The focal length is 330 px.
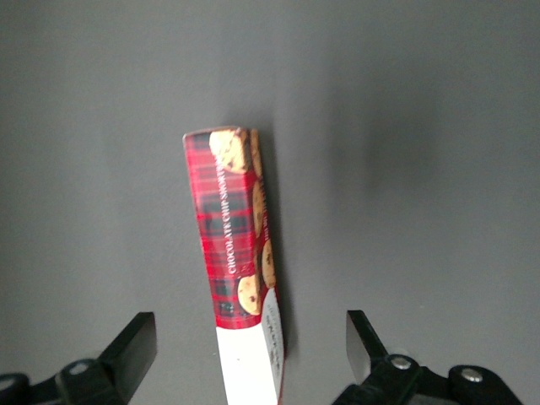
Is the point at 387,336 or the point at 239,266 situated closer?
the point at 239,266

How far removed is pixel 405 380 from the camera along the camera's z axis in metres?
0.095

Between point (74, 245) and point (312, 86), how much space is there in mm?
286

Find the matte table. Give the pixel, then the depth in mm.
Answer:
(423, 126), 299 mm

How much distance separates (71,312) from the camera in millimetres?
350

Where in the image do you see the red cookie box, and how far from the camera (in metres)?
[239,253], 0.234 metres

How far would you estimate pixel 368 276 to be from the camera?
32.9cm

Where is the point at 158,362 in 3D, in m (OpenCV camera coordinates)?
(-0.126, 0.171, 0.357)

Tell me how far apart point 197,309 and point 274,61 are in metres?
0.257

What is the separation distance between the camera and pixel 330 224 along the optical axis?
32.0 cm

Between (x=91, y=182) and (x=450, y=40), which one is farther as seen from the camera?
(x=91, y=182)

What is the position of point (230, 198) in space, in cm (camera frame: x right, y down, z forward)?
(-2.9, -0.6, 22.9)

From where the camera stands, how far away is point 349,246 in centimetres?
32.4

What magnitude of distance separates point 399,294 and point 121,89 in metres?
0.335

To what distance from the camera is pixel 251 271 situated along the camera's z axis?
23.9 centimetres

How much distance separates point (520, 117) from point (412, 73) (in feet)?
0.348

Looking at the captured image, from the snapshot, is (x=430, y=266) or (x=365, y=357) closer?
(x=365, y=357)

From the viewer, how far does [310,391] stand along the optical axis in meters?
0.357

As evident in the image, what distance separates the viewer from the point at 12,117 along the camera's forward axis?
0.313 meters
